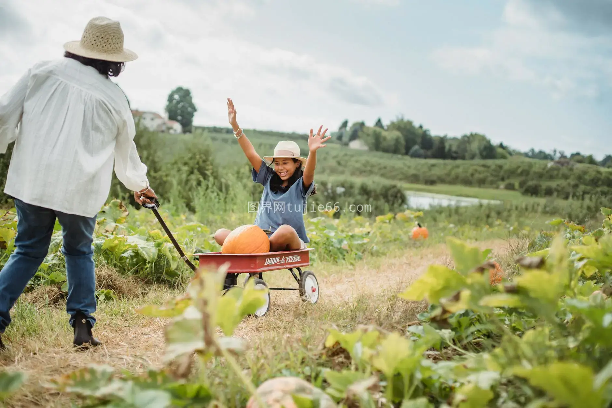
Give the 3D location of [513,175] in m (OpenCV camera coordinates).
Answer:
(6.68, -0.93, 15.75)

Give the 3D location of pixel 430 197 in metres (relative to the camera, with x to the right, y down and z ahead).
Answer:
(3.51, -0.18, 13.80)

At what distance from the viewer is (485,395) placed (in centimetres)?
124

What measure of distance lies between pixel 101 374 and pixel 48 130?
1425 mm

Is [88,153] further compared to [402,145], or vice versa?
[402,145]

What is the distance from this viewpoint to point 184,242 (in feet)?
14.4

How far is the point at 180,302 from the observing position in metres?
1.44

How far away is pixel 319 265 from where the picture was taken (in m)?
5.27

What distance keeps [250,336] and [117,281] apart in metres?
1.50

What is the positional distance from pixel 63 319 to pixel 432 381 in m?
2.25

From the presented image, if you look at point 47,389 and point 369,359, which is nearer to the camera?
point 369,359

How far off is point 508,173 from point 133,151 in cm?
1525

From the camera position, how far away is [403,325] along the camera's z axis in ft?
7.25

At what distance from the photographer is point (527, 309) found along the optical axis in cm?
152

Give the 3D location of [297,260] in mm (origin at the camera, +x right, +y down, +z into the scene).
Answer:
(-66, 415, 3582)

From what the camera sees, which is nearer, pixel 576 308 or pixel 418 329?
pixel 576 308

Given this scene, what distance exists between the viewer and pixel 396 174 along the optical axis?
18078 millimetres

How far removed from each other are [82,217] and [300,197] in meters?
1.79

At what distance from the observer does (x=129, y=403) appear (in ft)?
4.13

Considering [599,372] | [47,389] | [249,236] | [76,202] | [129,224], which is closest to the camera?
[599,372]

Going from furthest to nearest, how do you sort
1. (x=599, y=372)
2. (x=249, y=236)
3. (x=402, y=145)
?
(x=402, y=145) > (x=249, y=236) > (x=599, y=372)

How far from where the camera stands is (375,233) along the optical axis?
6996 millimetres

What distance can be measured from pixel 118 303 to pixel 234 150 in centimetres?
1011
